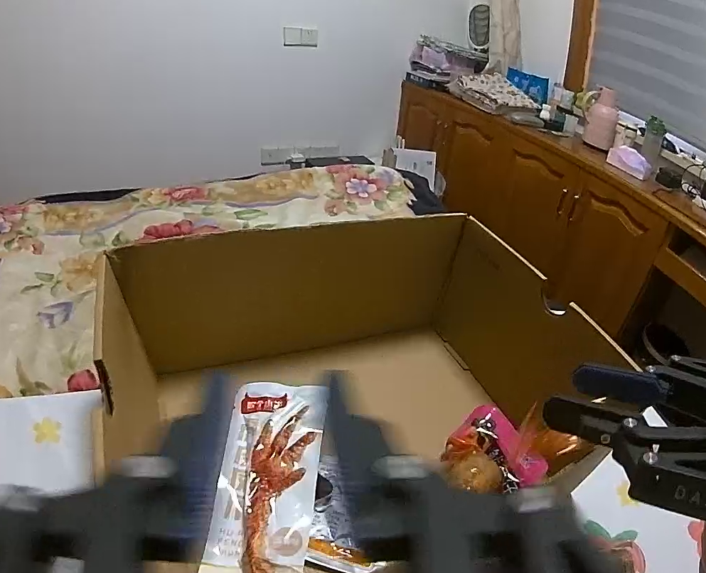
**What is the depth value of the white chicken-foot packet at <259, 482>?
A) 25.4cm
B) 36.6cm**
A

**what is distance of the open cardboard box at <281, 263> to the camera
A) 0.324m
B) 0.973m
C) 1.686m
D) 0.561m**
A

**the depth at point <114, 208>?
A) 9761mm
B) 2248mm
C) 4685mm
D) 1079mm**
D

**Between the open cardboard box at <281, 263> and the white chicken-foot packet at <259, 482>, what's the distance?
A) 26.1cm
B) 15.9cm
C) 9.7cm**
B

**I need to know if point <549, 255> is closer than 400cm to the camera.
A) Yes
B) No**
A

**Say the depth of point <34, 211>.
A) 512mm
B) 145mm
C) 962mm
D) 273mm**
C

